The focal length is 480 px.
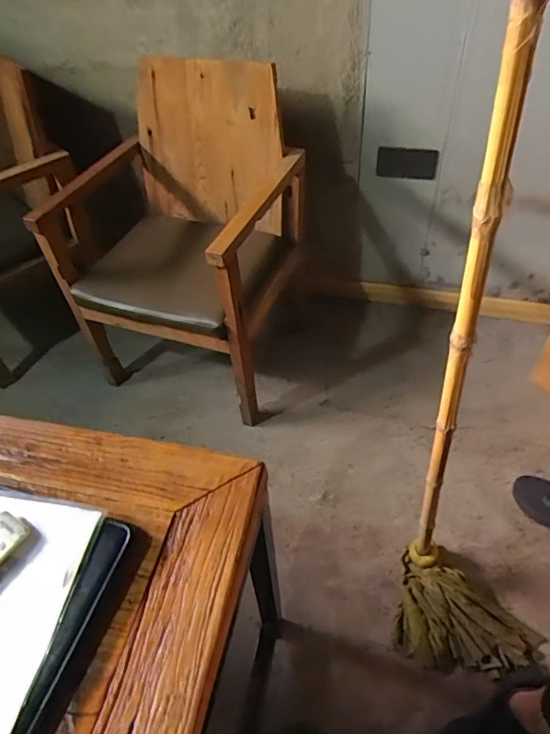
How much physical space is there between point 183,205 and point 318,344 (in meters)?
0.811

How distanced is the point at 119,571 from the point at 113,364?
1.298 metres

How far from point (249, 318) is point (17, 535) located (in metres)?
0.953

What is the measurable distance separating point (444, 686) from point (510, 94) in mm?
1126

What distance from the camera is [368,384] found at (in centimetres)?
164.0

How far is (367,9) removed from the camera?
122.7 cm

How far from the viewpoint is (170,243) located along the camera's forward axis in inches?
60.98

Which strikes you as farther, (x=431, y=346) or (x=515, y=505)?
(x=431, y=346)

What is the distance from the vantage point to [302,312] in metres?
1.936

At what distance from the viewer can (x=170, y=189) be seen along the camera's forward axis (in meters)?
1.572

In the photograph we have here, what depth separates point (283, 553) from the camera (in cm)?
123.9

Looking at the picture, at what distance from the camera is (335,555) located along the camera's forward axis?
124.0 cm

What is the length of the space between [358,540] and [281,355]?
92.7 cm

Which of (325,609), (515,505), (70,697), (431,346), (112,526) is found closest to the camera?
(70,697)

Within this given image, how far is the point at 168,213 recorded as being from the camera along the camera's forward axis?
63.78 inches

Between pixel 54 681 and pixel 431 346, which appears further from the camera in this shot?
pixel 431 346

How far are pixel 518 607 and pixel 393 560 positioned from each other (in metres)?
0.298

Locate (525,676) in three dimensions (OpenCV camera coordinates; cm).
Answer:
(52.5, 65.0, 101.3)

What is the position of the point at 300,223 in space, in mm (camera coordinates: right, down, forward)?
(86, -482, 1620)

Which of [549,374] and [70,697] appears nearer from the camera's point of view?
[70,697]

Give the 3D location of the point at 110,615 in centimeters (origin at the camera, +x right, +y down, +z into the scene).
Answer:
(-16.8, 25.4, 49.3)

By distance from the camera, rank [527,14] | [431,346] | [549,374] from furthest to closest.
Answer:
1. [431,346]
2. [549,374]
3. [527,14]

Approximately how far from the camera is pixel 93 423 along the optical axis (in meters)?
1.551
